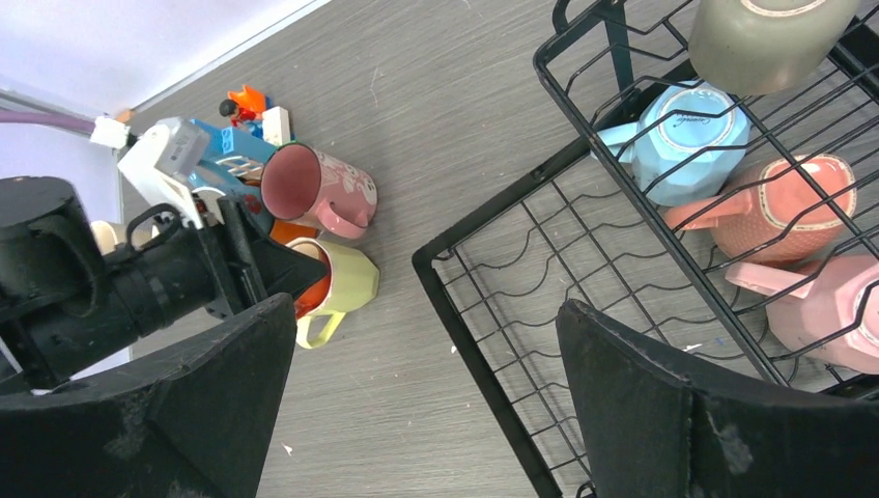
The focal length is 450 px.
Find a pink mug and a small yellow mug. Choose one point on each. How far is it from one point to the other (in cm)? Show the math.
Pink mug: at (318, 192), depth ~ 46.6 cm
Small yellow mug: at (352, 291), depth ~ 49.8 cm
Offset in the image plane ~ 10.9 cm
Depth offset = 49.8 - 46.6 = 3.2 cm
Total distance = sqrt(offset in the image plane**2 + depth offset**2) = sqrt(10.9**2 + 3.2**2) = 11.4 cm
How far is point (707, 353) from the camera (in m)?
0.388
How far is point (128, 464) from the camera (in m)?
0.068
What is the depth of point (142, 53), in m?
0.711
